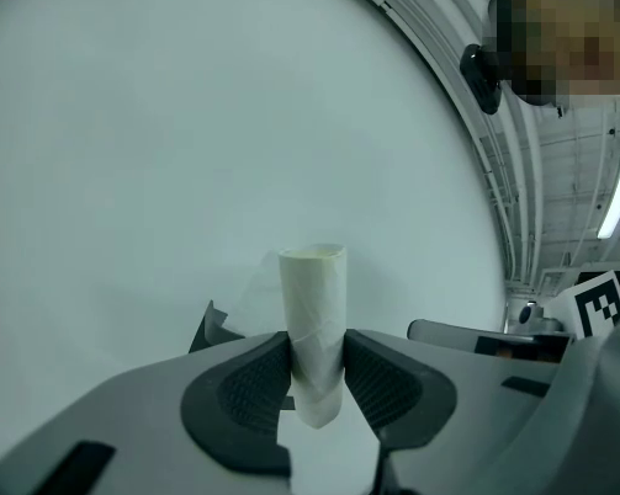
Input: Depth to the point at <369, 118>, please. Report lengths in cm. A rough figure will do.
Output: Roughly 39 centimetres from the viewpoint.
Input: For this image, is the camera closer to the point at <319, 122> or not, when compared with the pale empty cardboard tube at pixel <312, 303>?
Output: No
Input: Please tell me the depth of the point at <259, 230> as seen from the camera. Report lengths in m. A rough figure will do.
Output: Depth: 0.26 metres.
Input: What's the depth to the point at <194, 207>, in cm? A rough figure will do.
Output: About 21 centimetres.
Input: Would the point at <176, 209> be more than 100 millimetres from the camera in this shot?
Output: Yes
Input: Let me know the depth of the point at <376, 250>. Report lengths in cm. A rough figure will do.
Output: 38 centimetres, roughly.
